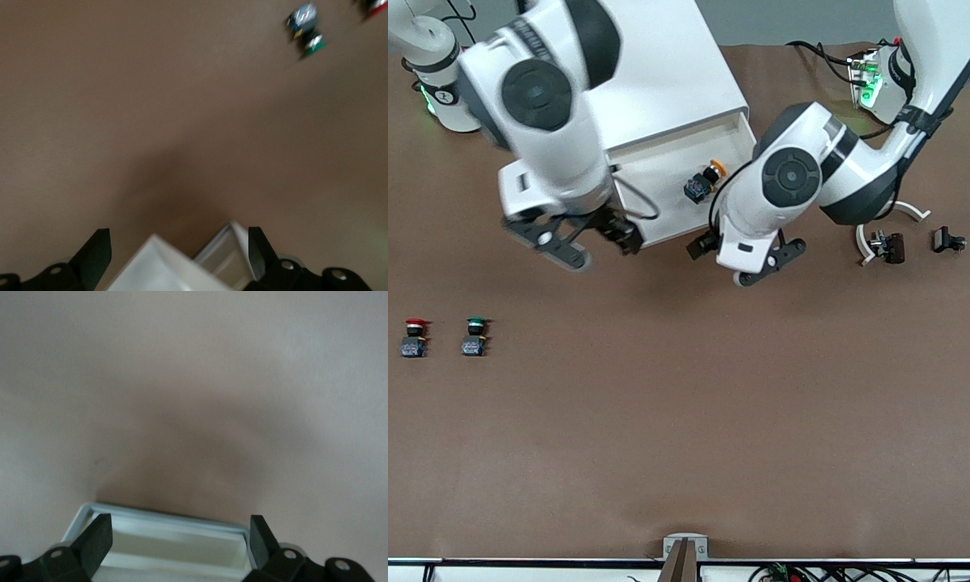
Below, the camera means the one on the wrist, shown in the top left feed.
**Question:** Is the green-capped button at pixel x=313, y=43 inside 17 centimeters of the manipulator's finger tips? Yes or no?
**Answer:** no

